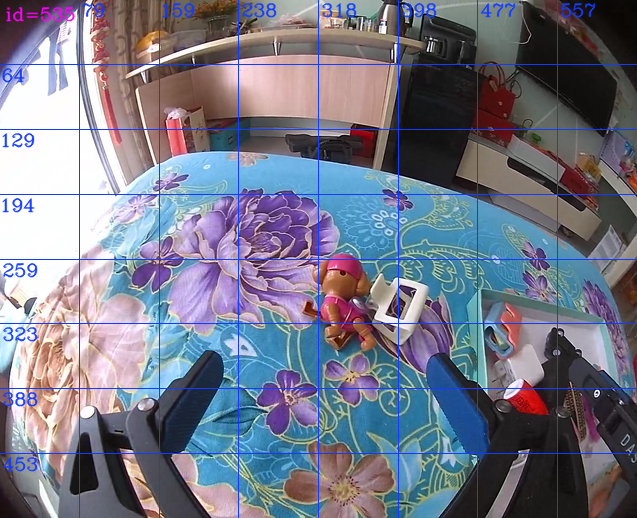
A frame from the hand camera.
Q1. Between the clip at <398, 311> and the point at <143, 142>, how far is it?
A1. 152.5 cm

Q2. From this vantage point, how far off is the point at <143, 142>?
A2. 92.6 cm

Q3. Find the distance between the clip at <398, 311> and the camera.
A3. 19.7 cm

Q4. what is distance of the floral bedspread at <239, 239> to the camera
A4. 25.9 cm

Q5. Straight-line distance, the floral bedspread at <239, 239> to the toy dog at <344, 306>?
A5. 14.6 cm

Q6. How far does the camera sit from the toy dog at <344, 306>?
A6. 19.0 cm

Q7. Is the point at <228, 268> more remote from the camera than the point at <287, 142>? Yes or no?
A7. no

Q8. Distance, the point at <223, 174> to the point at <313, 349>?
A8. 31.2 cm

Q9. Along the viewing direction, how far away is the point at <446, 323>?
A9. 21.5 cm

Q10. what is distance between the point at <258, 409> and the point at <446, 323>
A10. 18.5 cm

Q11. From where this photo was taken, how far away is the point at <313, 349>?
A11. 19.1 cm

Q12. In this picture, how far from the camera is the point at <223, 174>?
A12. 34.3 cm

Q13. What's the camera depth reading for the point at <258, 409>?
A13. 15.6 cm

